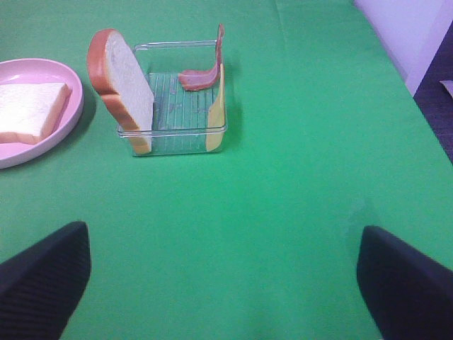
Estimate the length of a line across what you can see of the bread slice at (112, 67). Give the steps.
Real size ≈ 11.8 cm
Edge pixels: (95, 34), (143, 129)
Apparent size = √((143 - 95)² + (129 - 34)²) = 106 px
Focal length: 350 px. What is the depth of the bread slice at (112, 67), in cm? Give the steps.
Depth = focal length × real size / apparent size = 350 × 11.8 / 106 = 39.0 cm
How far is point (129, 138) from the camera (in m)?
0.426
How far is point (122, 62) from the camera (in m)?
0.413
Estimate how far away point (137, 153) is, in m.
0.451
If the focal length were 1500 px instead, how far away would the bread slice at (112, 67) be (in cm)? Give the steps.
Depth = focal length × real size / apparent size = 1500 × 11.8 / 106 = 167.0 cm
